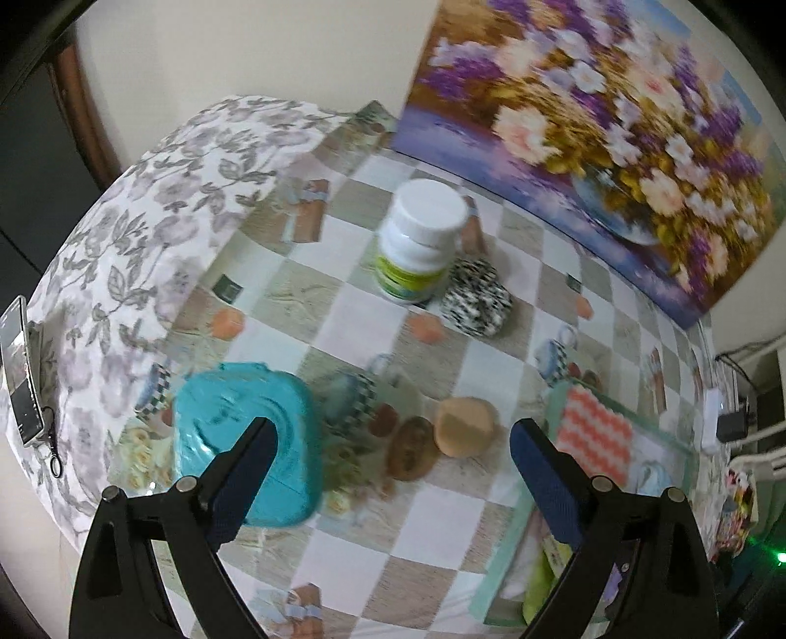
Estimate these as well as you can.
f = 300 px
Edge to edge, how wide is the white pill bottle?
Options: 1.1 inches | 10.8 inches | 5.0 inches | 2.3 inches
2.3 inches
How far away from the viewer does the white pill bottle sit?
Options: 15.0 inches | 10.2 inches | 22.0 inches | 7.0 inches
7.0 inches
